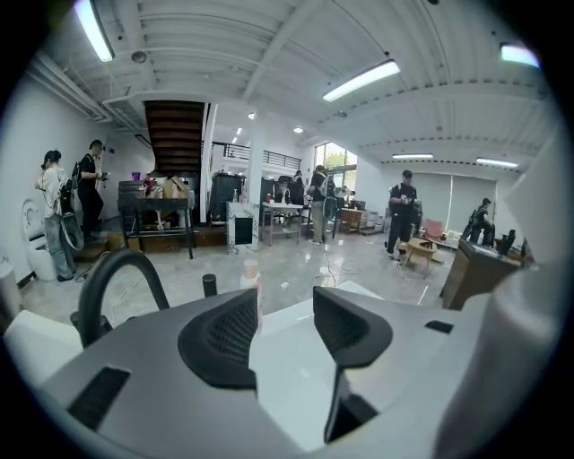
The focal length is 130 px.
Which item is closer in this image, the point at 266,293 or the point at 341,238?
the point at 266,293

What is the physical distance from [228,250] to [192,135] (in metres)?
2.734

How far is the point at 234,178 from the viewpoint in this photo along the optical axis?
93.34 inches

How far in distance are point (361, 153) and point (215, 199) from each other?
15.398 ft

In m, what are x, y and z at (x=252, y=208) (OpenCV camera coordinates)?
(-0.526, -0.281, 2.034)

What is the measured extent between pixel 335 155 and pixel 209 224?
22.940ft

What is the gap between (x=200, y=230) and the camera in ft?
6.840

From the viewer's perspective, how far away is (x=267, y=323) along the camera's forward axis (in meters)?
0.350

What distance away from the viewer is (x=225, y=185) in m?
2.313

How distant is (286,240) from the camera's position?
2.963 m

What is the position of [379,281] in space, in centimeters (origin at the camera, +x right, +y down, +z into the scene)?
(123.9, 73.9, 152.2)

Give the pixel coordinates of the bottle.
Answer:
(249, 277)

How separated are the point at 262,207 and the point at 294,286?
1862 millimetres

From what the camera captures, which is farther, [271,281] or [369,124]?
[369,124]

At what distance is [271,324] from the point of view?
0.350m

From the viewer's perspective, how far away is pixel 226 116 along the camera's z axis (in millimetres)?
5106

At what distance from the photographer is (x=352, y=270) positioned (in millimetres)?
1843

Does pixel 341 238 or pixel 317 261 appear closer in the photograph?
pixel 317 261
